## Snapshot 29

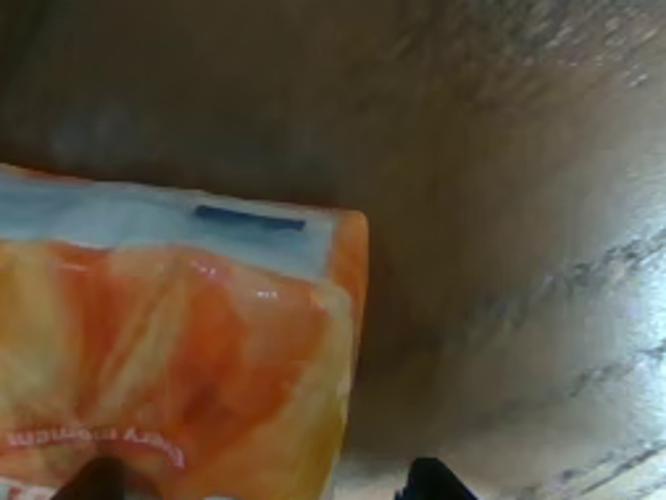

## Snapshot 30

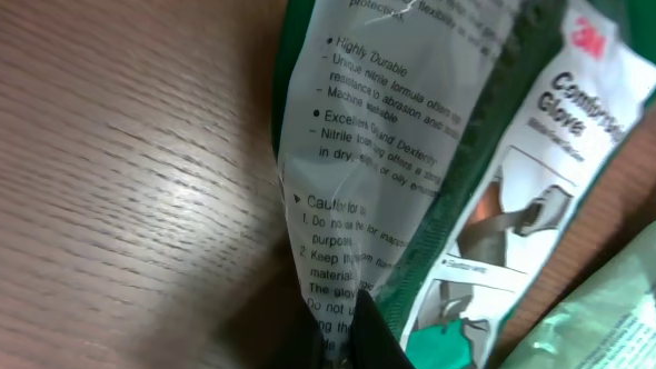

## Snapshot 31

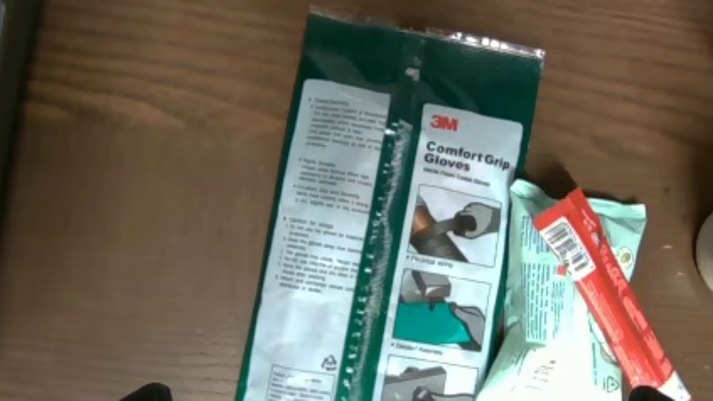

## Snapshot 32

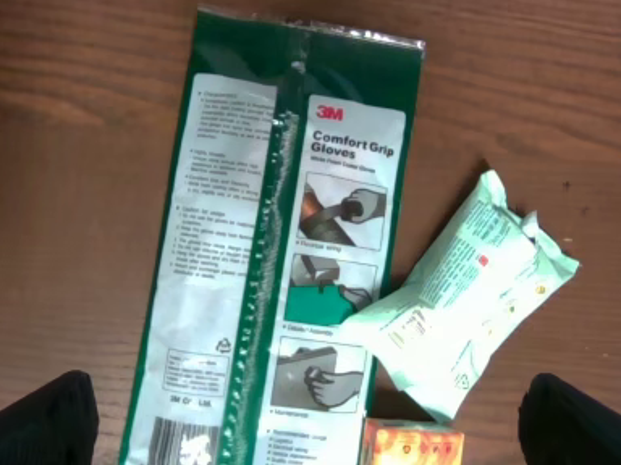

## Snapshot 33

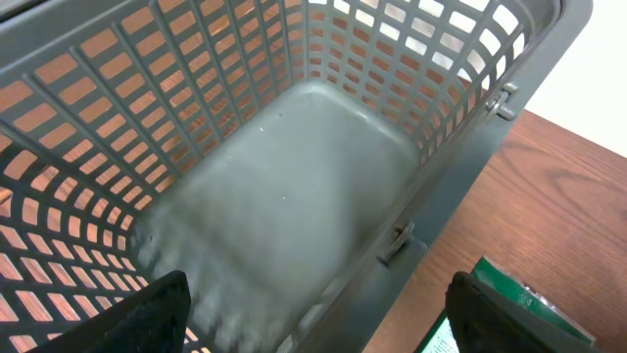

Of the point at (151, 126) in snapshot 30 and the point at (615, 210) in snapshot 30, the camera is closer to the point at (151, 126) in snapshot 30.
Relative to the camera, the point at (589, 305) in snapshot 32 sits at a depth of 328 millimeters.
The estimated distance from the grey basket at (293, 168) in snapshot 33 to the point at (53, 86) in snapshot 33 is 272 millimeters.
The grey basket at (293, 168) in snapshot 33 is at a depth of 447 millimeters.
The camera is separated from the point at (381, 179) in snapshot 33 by 441 millimeters.
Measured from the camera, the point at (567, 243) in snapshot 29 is 97 millimeters away.
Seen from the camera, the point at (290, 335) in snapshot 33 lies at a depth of 351 millimeters.
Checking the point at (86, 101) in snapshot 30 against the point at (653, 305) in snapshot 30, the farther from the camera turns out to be the point at (653, 305) in snapshot 30.
